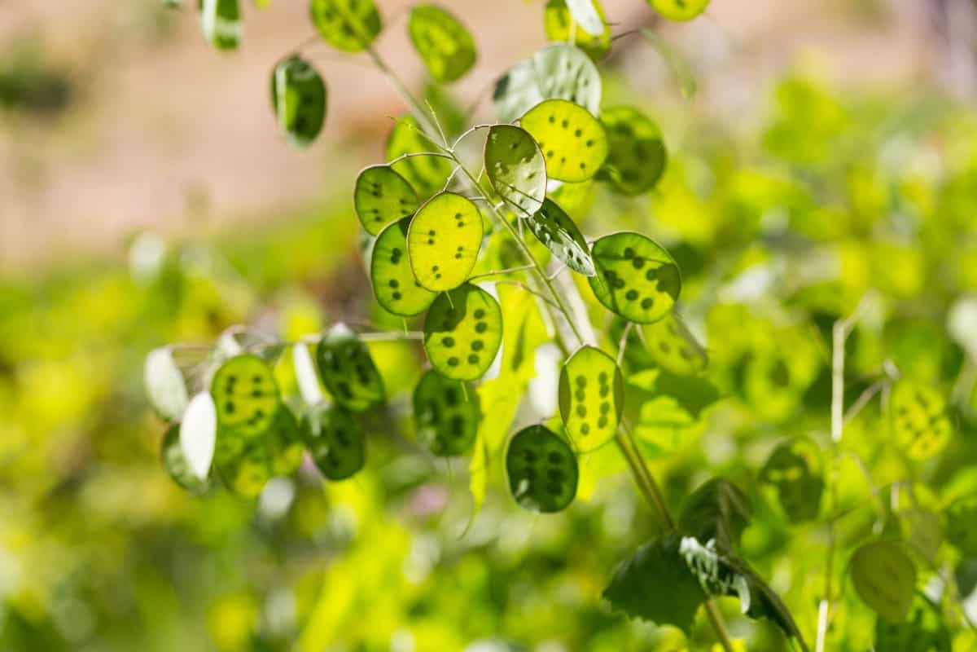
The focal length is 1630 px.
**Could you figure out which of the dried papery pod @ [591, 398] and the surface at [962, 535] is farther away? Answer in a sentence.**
The surface at [962, 535] lies farther out.

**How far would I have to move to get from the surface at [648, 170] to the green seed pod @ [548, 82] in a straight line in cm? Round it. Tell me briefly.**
Somewhere around 7 centimeters.

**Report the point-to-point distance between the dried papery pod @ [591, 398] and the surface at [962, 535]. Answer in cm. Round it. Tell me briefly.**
Roughly 23 centimeters in a straight line.

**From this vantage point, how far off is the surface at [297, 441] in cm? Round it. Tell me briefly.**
Roughly 74 centimeters from the viewpoint.

